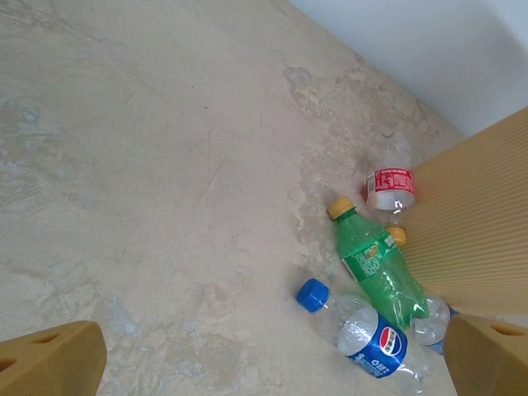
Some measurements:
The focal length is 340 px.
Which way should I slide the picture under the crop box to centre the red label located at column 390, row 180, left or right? Left.
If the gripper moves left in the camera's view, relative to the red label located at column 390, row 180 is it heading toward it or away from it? Away from it.
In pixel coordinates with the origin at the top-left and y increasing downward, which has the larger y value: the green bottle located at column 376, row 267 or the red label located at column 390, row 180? The green bottle.
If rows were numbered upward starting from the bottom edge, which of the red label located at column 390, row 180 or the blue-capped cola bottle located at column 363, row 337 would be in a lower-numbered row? The blue-capped cola bottle.
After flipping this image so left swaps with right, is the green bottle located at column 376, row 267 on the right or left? Left.
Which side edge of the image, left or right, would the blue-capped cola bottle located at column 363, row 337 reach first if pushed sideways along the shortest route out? Right.
